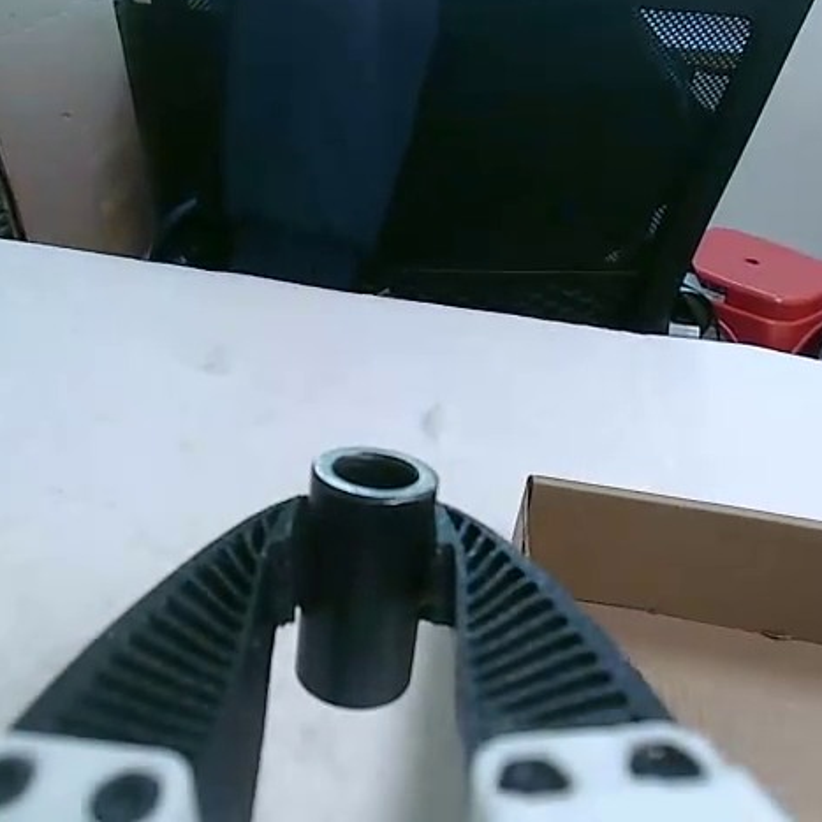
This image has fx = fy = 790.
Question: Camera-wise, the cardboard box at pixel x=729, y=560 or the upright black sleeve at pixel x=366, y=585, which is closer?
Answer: the upright black sleeve

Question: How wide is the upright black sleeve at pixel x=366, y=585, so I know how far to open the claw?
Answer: 22mm

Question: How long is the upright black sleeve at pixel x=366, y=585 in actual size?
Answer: 42mm

